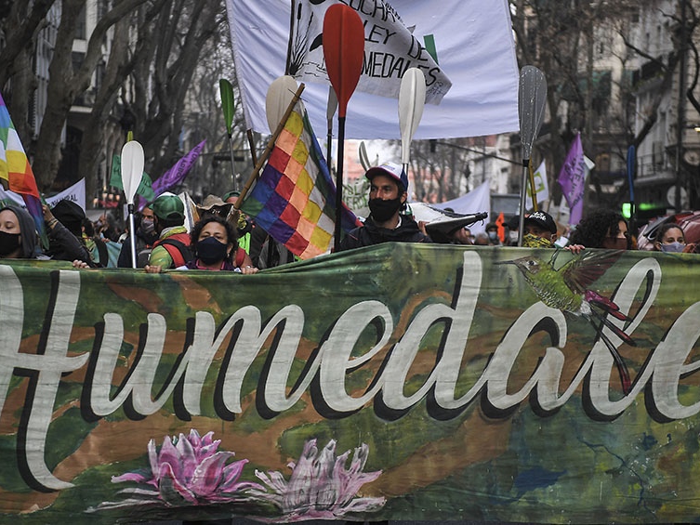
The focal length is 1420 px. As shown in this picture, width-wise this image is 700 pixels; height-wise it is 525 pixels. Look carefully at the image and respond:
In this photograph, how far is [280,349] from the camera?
5807 millimetres

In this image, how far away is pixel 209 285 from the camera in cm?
579

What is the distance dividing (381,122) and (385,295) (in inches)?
137

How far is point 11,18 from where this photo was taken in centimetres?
2018

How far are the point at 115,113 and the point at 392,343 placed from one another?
5809 centimetres

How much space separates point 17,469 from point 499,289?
2.10 meters

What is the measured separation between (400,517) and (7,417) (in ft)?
5.37

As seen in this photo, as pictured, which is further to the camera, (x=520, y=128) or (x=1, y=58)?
(x=1, y=58)

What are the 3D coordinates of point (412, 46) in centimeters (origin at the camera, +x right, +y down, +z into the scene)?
(39, -135, 885)

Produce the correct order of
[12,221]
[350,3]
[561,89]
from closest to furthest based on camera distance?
[12,221] → [350,3] → [561,89]

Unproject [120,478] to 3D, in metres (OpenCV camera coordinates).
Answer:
(-0.92, 0.86, 5.67)

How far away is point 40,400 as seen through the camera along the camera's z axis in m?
5.66

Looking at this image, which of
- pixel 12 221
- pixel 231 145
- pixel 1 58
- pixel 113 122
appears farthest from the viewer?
pixel 113 122

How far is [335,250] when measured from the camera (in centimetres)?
661

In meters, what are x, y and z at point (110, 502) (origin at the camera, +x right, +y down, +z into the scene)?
(-0.95, 0.95, 5.64)

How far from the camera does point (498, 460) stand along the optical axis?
5.91 metres

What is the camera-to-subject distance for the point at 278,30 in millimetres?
9168

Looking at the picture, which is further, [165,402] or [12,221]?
[12,221]

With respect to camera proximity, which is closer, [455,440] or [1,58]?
[455,440]

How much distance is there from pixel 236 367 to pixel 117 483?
2.17 ft

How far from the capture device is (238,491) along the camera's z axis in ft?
18.8

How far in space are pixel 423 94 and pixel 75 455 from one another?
2637mm

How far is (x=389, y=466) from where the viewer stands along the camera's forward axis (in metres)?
5.83
